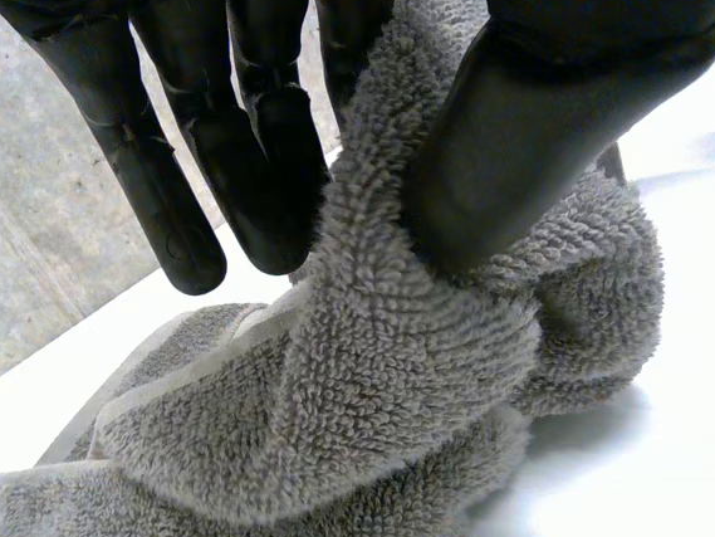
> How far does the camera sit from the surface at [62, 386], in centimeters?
The surface at [62, 386] sits about 48.0 cm away.
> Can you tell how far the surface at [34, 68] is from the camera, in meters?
I'd say 0.609 m.
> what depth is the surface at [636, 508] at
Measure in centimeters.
Approximately 20.3 cm.
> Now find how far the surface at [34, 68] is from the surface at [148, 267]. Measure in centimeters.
My estimate is 28.8 cm.
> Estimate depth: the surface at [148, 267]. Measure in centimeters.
The surface at [148, 267] sits about 70.3 cm away.
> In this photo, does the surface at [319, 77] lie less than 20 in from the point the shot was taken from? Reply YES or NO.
NO
